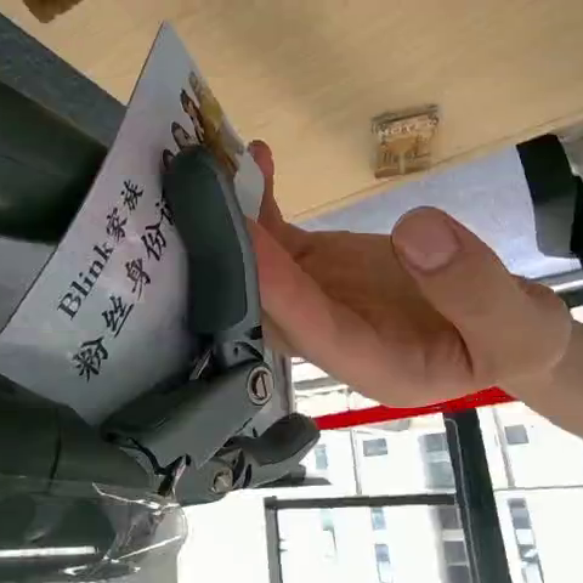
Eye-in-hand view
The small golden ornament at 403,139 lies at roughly 18 in from the camera.
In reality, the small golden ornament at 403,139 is 2 in wide.
